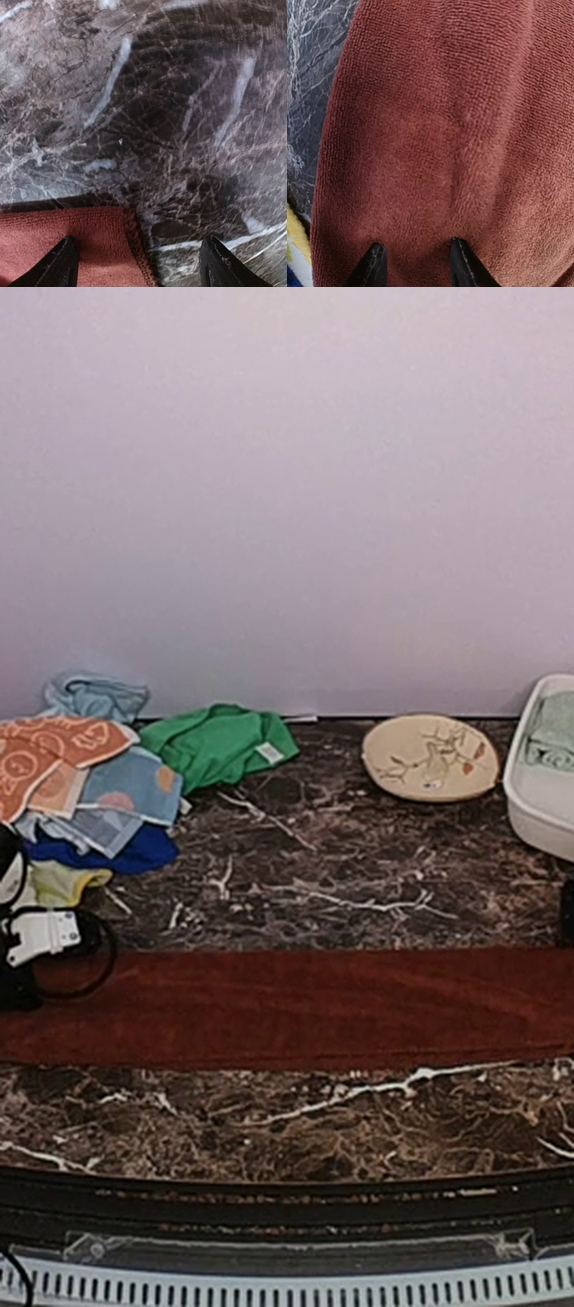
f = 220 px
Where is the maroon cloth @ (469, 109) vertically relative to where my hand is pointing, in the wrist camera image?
up by 6.5 cm

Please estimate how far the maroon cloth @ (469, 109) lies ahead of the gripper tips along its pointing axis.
1.0 cm

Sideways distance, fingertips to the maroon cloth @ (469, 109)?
right by 1.8 cm

